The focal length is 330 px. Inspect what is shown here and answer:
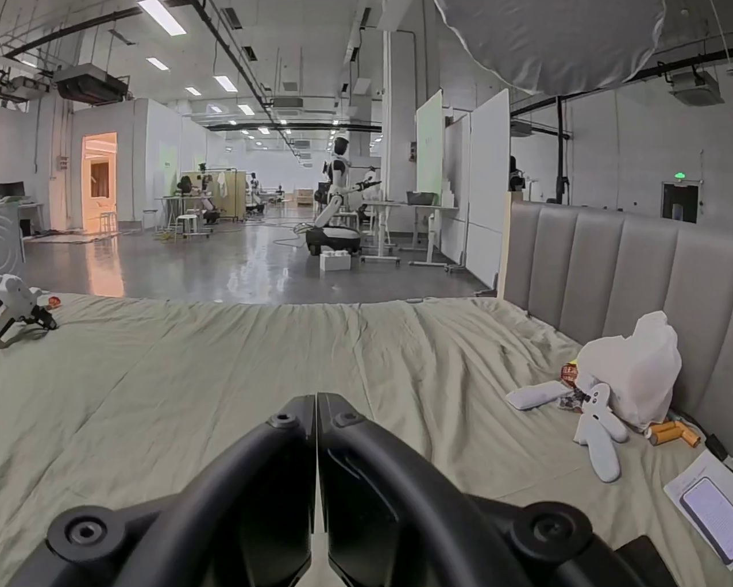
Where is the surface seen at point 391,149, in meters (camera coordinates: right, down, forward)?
(0.498, -2.562, 5.495)

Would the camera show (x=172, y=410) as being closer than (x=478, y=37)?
Yes

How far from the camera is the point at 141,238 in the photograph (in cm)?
487.6

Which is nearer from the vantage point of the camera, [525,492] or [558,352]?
[525,492]

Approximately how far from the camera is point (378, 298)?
272.9 centimetres

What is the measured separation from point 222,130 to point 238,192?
5.454ft

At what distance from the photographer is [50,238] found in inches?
169.47

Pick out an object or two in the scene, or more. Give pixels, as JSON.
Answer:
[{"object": "headboard", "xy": [702, 284]}, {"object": "white toy", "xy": [598, 433]}, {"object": "white bag", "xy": [631, 362]}]

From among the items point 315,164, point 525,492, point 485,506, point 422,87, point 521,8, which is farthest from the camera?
point 315,164

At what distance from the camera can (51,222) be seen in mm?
4507

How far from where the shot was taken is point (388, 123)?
17.881ft

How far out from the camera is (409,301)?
42.88 inches

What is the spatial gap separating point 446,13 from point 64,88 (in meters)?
7.40

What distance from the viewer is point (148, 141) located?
523.0 centimetres

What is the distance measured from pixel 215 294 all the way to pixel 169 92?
6.30 m

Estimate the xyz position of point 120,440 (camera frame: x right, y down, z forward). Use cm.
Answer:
(-35.6, 23.6, 36.8)

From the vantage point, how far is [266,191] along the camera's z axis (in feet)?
21.55

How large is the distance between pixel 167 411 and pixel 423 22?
23.355ft
